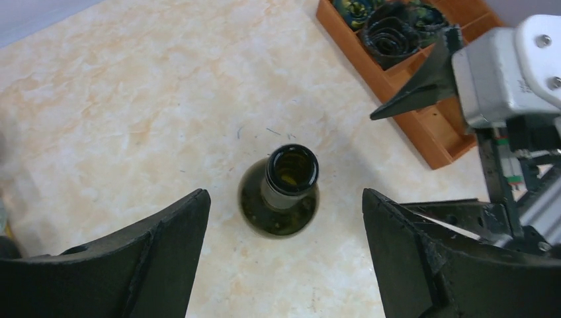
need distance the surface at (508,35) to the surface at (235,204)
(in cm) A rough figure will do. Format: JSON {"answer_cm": 37}
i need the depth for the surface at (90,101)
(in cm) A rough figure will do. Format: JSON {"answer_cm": 45}
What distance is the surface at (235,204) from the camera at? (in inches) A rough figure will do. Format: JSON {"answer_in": 17}
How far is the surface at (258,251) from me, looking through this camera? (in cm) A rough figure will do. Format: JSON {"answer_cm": 41}
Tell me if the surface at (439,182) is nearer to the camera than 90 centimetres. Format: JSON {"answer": true}
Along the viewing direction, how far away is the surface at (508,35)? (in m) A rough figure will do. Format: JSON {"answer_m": 0.12}
